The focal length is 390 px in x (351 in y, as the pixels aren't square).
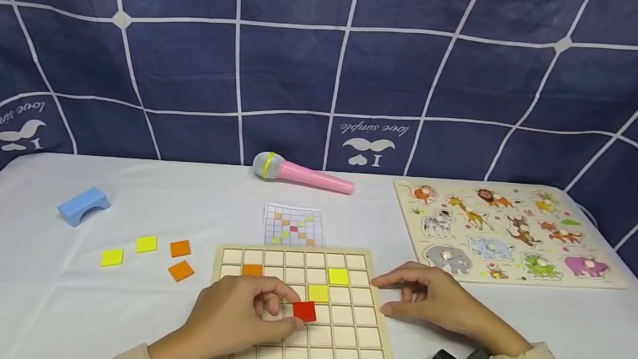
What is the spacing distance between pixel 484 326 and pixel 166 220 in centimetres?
44.4

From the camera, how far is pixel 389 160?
0.720m

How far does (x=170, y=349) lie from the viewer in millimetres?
362

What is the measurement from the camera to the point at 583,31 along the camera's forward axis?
55.4cm

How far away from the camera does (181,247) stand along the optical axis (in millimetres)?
535

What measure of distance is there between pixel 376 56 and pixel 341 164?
229 mm

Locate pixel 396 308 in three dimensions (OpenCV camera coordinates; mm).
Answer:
(94, 176, 492)

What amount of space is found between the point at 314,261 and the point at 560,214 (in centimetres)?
44.5

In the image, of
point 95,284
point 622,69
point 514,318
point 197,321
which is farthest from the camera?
point 622,69

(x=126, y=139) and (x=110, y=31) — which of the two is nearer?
(x=110, y=31)

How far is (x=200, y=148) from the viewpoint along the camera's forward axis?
0.670 m

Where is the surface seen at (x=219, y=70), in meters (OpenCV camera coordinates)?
(-0.149, -0.182, 0.567)

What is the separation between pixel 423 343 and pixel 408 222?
209mm

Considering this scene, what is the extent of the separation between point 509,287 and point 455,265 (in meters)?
0.073

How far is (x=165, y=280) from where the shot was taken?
0.494 metres

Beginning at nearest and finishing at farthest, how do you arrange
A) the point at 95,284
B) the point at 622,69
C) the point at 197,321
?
the point at 197,321 → the point at 95,284 → the point at 622,69

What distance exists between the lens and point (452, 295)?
476 mm

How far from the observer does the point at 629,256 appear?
622 millimetres

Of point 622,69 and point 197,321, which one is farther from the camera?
point 622,69

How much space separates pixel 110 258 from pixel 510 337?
49.6cm

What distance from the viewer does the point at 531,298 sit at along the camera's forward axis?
55.7 cm

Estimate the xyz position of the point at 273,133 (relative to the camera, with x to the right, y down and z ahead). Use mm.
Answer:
(-80, -90, 675)

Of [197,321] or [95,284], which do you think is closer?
[197,321]
